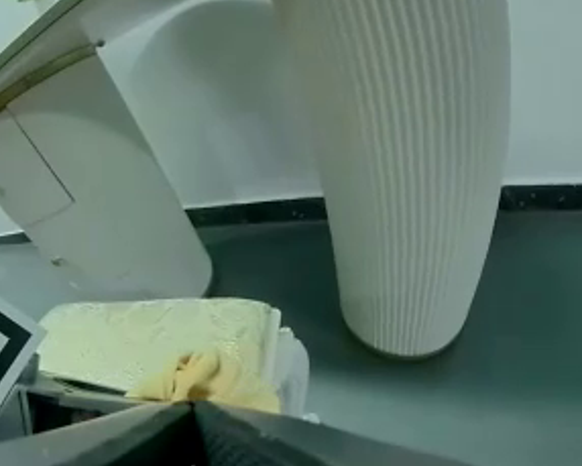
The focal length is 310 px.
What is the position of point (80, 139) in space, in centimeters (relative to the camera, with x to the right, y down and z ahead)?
(-39.0, -19.1, 48.3)

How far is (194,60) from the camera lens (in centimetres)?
76.1

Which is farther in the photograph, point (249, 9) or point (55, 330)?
point (249, 9)

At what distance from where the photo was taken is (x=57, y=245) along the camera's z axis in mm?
537

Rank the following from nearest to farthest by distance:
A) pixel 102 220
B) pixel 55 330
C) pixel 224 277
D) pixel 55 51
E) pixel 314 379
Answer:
1. pixel 55 330
2. pixel 55 51
3. pixel 102 220
4. pixel 314 379
5. pixel 224 277

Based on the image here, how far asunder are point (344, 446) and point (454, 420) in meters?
0.633

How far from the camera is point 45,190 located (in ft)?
1.527

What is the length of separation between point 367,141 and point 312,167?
0.579 metres

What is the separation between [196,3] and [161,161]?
534 mm

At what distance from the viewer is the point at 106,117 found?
53.4 centimetres

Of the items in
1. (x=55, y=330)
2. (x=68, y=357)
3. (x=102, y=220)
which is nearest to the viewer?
(x=68, y=357)

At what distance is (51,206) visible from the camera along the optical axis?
0.485 metres

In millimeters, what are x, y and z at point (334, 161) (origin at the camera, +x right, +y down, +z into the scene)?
(62, -98, 435)

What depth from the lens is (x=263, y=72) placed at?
77.2 centimetres

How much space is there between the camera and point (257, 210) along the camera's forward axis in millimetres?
1072

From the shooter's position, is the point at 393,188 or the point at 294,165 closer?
the point at 393,188

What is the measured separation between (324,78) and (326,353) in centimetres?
56.9

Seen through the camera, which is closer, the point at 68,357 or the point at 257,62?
the point at 68,357

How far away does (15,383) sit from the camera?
99mm

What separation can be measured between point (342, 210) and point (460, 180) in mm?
176

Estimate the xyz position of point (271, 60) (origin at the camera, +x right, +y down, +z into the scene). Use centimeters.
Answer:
(-3.1, -44.3, 74.9)

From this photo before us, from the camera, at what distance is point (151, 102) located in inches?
33.78

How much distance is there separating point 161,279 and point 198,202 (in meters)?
0.447
